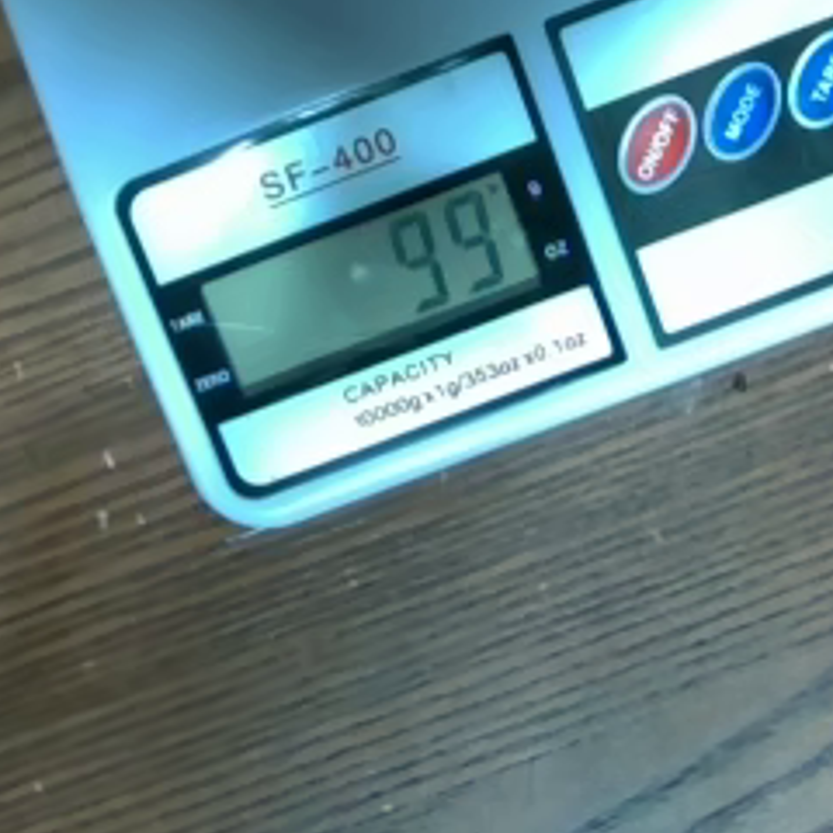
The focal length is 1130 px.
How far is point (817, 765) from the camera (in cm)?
19.9
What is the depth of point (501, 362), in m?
0.184
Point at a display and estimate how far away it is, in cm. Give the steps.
Location: (432, 258)
Opposite edges: (218, 340), (521, 227)
Size in the image = sqrt((521 - 218)^2 + (340 - 227)^2) = 323 px
True size: about 5.2 cm
Depth = focal length * true size / size in the image = 1130 * 5.2 / 323 = 18.2 cm
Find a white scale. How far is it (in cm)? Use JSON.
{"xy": [501, 171], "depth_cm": 18.0}
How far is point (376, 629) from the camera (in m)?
0.202
